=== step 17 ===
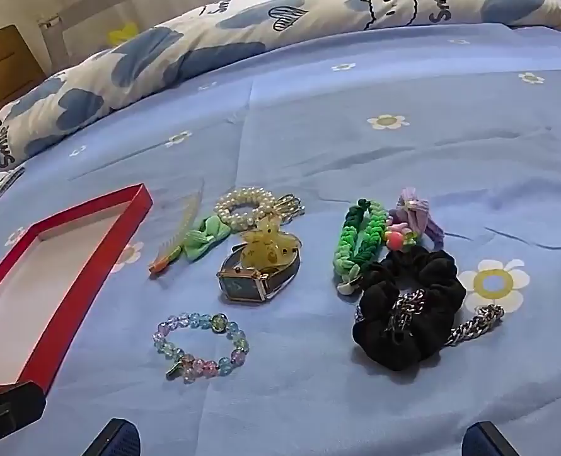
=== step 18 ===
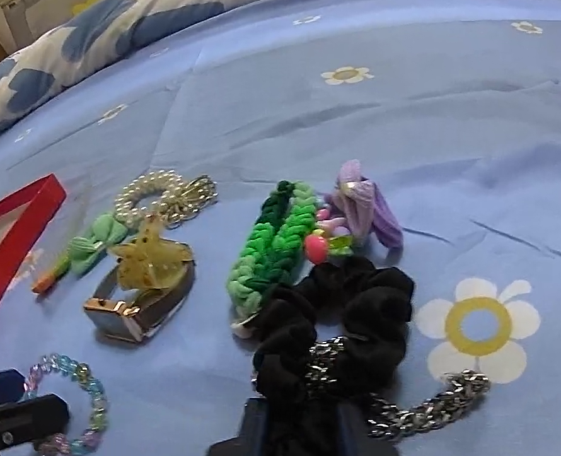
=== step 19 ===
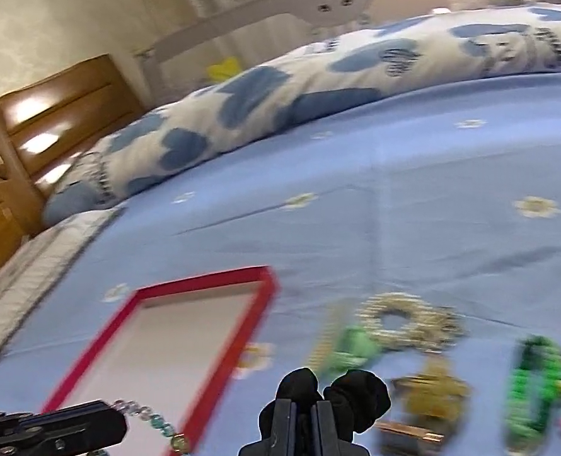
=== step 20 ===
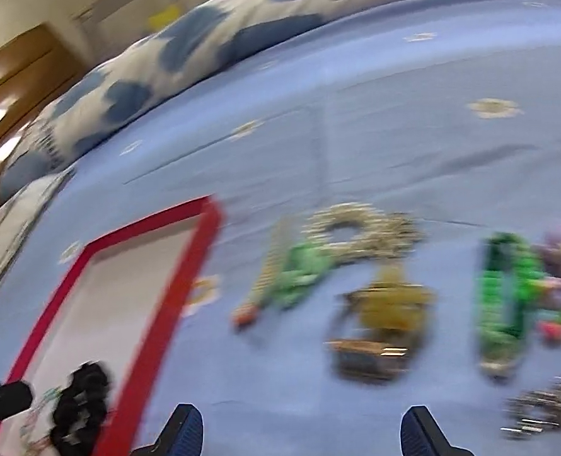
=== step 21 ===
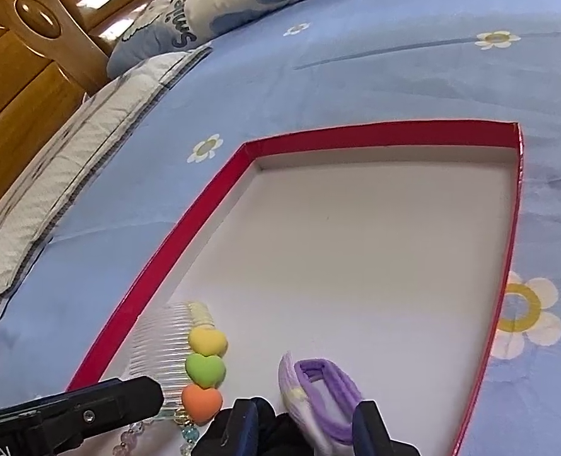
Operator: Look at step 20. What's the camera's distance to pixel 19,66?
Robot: Pixel 19,66 has a depth from the camera of 127.1cm.
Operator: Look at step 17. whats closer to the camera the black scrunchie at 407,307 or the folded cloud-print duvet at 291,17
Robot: Depth-wise, of the black scrunchie at 407,307 and the folded cloud-print duvet at 291,17, the nearer is the black scrunchie.
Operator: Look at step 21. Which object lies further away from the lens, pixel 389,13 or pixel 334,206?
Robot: Measured from the camera, the farther of pixel 389,13 and pixel 334,206 is pixel 389,13.
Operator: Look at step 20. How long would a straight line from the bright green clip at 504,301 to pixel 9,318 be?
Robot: Measured in 3D, the distance from the bright green clip at 504,301 to pixel 9,318 is 63.5cm.
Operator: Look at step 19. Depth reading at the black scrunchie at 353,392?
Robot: The image puts the black scrunchie at 353,392 at a depth of 12.9cm.
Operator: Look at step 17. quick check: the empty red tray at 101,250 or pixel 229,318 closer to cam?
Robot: Comparing the empty red tray at 101,250 and pixel 229,318, the smaller distance from the camera belongs to pixel 229,318.
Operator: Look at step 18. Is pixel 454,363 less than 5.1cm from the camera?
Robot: no
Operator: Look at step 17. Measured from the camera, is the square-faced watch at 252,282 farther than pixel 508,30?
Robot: no
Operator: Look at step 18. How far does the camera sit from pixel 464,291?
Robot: The depth of pixel 464,291 is 13.9cm.
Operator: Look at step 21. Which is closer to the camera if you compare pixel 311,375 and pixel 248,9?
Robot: Comparing pixel 311,375 and pixel 248,9, the smaller distance from the camera belongs to pixel 311,375.
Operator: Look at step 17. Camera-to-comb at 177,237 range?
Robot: The depth of the comb at 177,237 is 33.7cm.
